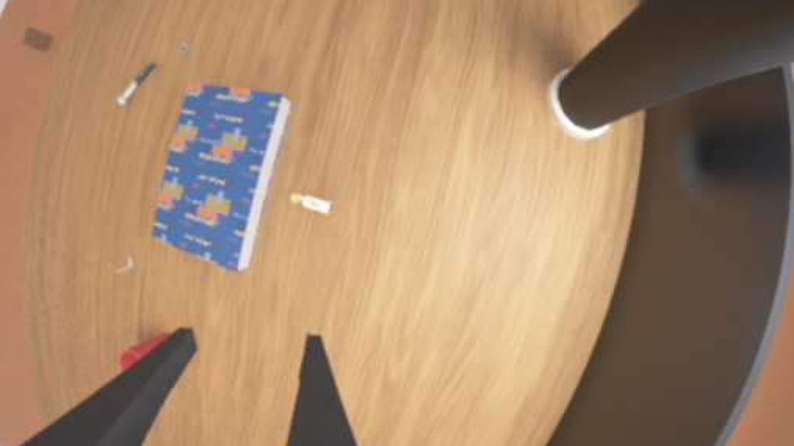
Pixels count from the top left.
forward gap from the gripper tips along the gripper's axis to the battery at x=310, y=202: 0.30 m.
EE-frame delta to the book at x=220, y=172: Left: 0.13 m, up: 0.03 m, forward: 0.31 m.
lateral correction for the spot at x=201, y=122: Left.
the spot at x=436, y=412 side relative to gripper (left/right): Right.
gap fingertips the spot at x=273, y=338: 0.35 m.
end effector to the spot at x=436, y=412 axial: 0.22 m.
